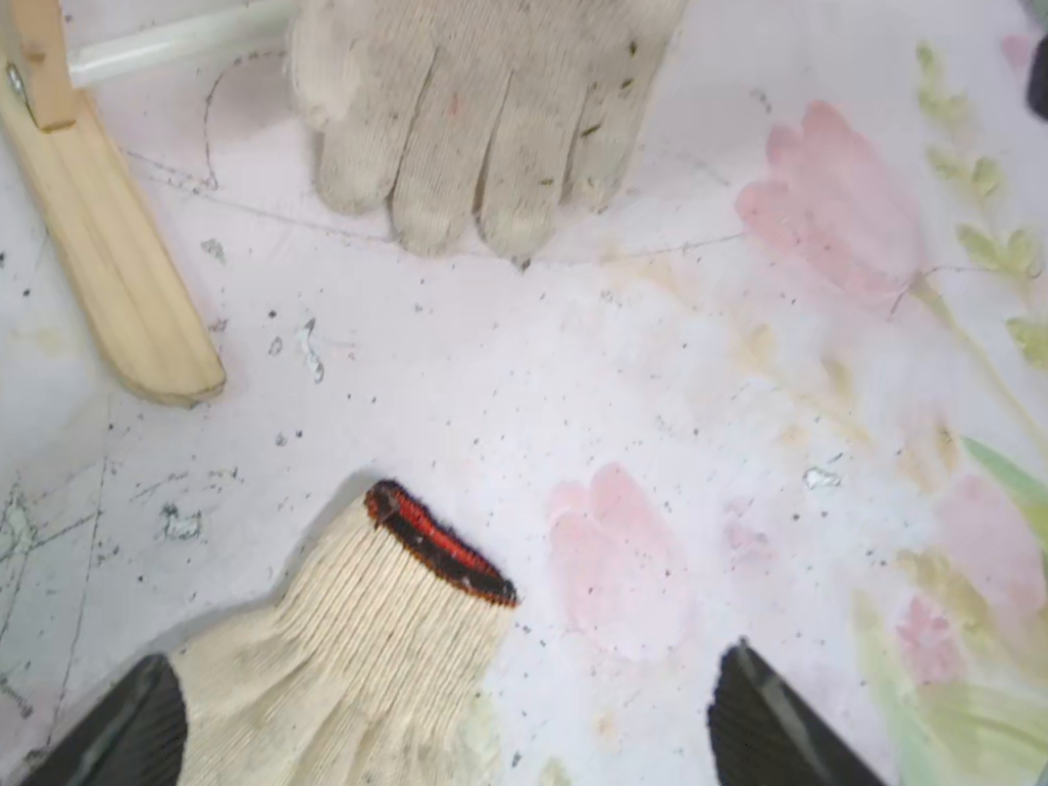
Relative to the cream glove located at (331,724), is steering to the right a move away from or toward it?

Away from.

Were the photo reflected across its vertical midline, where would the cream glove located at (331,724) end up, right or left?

Right.

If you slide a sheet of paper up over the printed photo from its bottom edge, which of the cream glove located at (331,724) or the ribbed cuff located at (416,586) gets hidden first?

The cream glove.

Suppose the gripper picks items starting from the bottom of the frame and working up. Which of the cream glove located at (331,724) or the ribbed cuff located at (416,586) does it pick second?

The ribbed cuff.

